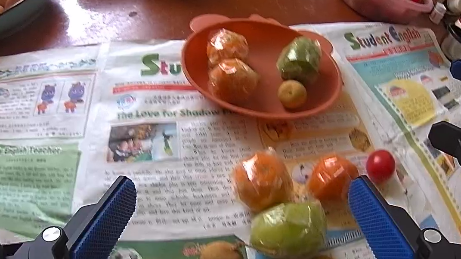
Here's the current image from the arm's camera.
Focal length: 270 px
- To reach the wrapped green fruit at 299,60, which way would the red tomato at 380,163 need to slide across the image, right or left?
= left
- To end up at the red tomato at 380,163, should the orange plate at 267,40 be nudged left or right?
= right
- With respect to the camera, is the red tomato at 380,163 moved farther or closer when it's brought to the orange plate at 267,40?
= farther
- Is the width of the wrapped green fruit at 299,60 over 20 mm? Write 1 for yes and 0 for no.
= 1
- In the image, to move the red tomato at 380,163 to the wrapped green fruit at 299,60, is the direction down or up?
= up
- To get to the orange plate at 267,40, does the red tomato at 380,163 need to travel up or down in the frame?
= up
